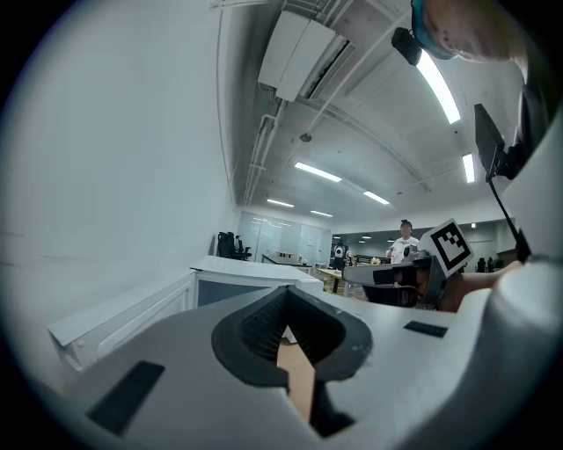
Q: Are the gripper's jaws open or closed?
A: The dark jaws look partly open, with a gap between them nearer the camera.
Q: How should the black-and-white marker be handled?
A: Hold it by its edges so the printed pattern stays clean and uncovered.
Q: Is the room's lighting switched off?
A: No, the ceiling lights are on.
Q: How much farther than the spot at pixel <344, 132> is the spot at pixel <274, 144> from the camera? Use feet. Leave out the unit.
A: 2.7
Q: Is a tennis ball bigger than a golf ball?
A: Yes, a tennis ball is bigger than a golf ball.
Q: ok so the spot at pixel <277, 135> and the spot located at <250, 274>, which one is further away from the camera in this shot
A: spot at pixel <277, 135>
Q: how far is it the spot at pixel <344, 132> to the spot located at <250, 274>
Use feet. Leave out the unit.
A: 10.8
Q: I need the actual distance from the spot at pixel <379, 137> to the spot at pixel <327, 110>, not the on-screen one. Use feet. Leave out the unit.
A: 4.0
